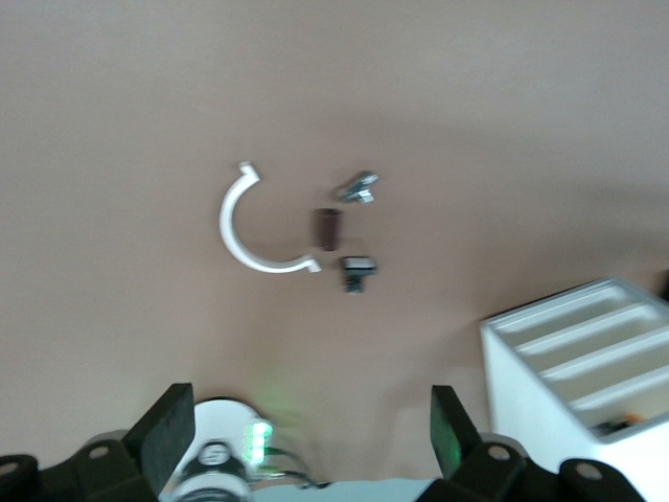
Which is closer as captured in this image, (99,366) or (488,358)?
(99,366)

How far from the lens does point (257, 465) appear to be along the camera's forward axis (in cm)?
74.5

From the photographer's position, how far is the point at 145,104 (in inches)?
20.49

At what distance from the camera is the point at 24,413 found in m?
0.686

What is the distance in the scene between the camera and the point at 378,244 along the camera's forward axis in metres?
0.668

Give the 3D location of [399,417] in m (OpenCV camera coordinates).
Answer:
(0.131, 0.343, 0.854)

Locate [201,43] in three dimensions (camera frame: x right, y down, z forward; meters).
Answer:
(-0.171, -0.265, 0.503)

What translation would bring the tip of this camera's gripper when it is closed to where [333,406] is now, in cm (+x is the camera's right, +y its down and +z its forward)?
(0.3, 23.8, 64.1)

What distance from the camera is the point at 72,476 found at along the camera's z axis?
98 mm

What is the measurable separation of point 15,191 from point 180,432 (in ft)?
1.862

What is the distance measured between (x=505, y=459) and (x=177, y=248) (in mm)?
586

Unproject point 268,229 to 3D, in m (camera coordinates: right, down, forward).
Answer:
(-0.107, -0.040, 0.623)

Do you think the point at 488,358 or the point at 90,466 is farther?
the point at 488,358

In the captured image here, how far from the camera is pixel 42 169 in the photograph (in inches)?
20.91

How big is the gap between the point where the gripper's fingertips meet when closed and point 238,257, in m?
0.475

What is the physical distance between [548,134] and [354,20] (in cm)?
35.2

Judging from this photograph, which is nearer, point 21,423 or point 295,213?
point 295,213

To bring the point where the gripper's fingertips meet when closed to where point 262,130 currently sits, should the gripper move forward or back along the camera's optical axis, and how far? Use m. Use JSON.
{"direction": "forward", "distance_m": 0.396}

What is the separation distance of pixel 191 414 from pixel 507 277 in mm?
700

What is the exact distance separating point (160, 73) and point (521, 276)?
673 millimetres

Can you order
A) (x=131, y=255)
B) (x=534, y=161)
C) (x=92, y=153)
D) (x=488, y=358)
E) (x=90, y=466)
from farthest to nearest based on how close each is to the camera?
1. (x=488, y=358)
2. (x=534, y=161)
3. (x=131, y=255)
4. (x=92, y=153)
5. (x=90, y=466)

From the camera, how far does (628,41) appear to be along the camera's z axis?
0.599 meters

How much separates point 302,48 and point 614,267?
2.314 feet

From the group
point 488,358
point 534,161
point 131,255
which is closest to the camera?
point 131,255

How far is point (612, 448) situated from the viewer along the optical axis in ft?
1.690

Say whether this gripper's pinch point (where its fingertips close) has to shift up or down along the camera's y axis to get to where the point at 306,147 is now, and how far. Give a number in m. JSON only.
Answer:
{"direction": "up", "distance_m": 0.216}

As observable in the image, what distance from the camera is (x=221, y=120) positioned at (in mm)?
545
